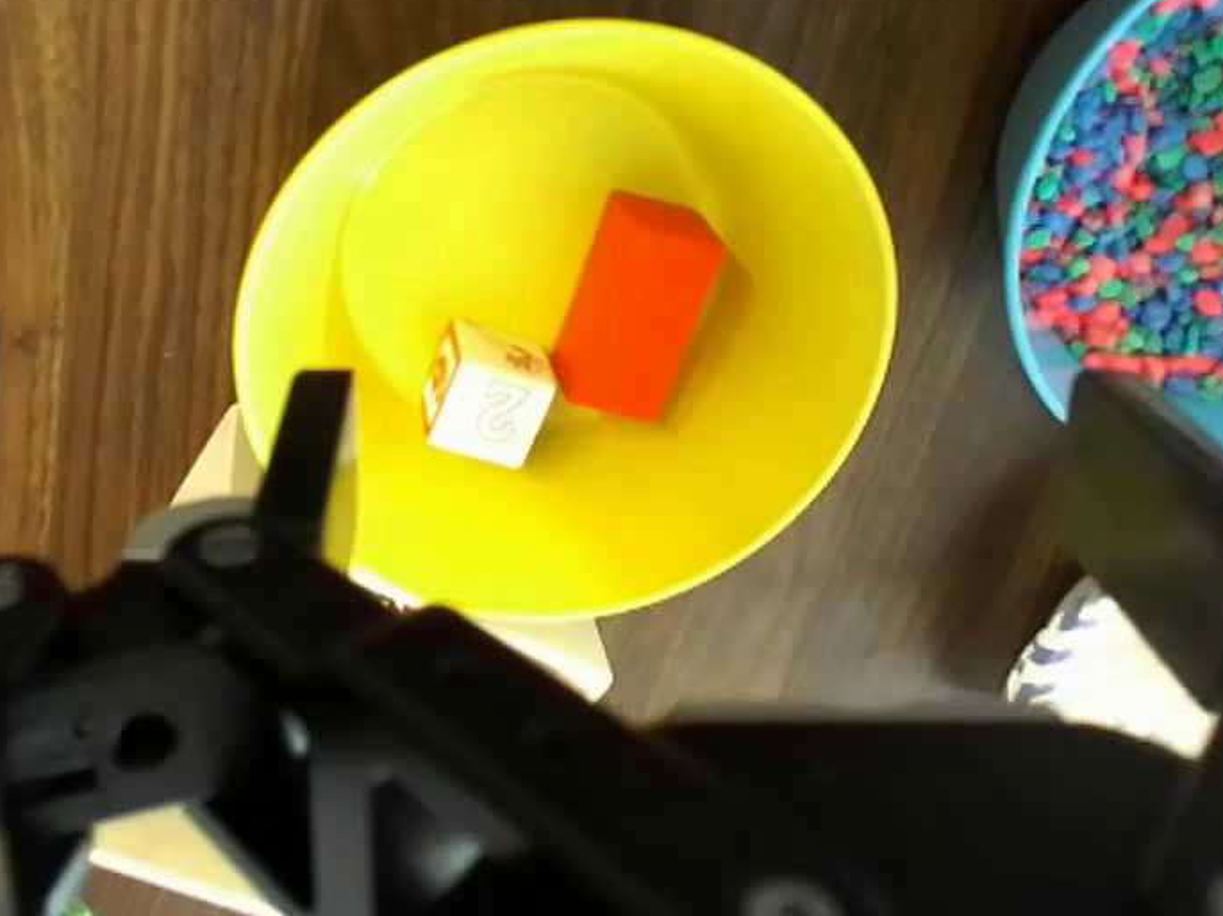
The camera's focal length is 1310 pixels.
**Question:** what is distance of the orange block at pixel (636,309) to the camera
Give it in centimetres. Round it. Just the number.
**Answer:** 38

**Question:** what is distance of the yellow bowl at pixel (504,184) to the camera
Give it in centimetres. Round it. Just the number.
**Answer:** 39

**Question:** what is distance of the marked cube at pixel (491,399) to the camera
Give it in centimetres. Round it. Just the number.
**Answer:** 38

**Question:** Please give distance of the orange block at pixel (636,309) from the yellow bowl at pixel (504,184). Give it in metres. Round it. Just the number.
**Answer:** 0.05

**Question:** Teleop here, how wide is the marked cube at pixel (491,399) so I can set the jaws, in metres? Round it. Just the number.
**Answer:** 0.04

